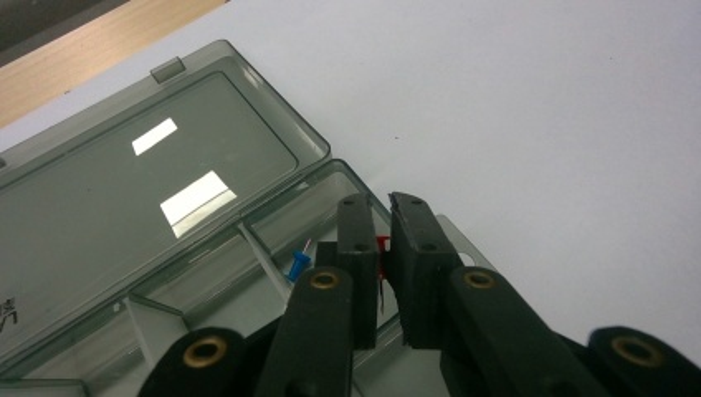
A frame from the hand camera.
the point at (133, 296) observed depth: 133 mm.
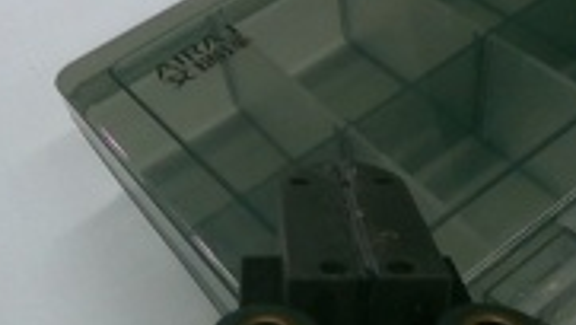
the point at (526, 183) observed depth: 200 mm.
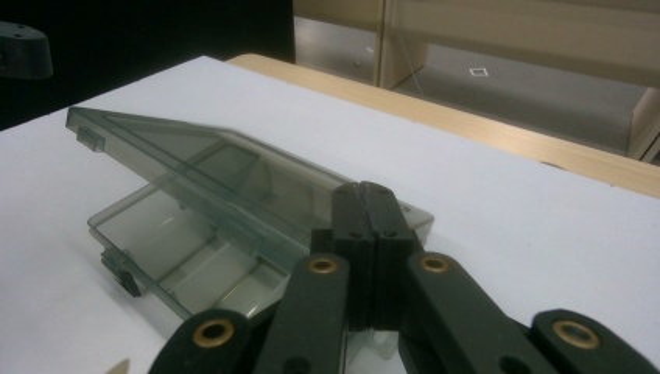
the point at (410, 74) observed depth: 2048 mm.
